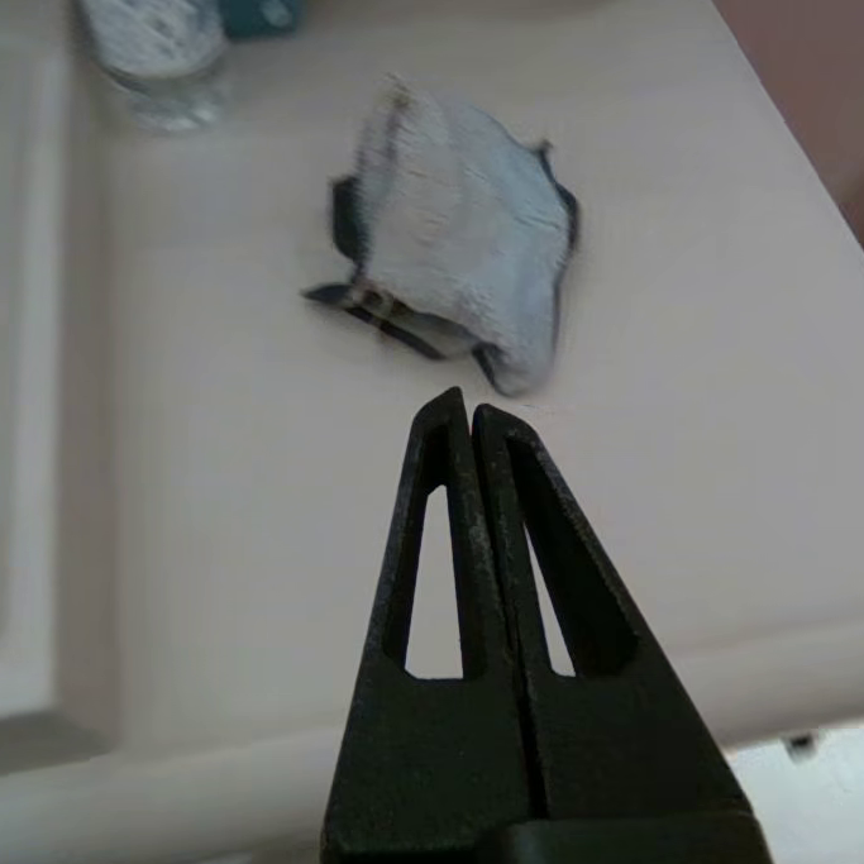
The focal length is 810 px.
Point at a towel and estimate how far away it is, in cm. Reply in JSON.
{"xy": [457, 240], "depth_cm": 32.0}
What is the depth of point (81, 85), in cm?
38.9
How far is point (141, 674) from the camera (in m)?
0.29
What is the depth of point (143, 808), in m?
0.27
